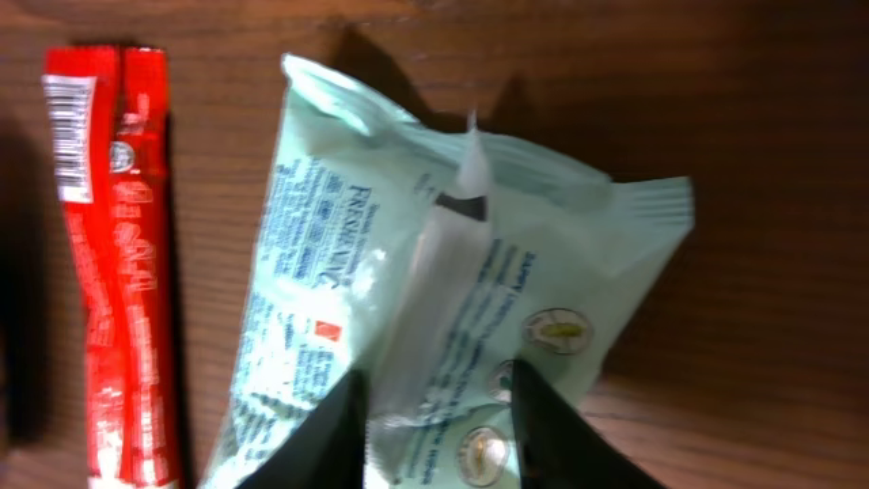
Pushing the green pack over toward the red snack packet near (103, 82): right or left, camera view?
1) right
2) left
Answer:
2
Going sideways from the left border of the picture to the red snack packet near (103, 82), would the path cross the green pack's horizontal position?
1) yes
2) no
Answer:
2
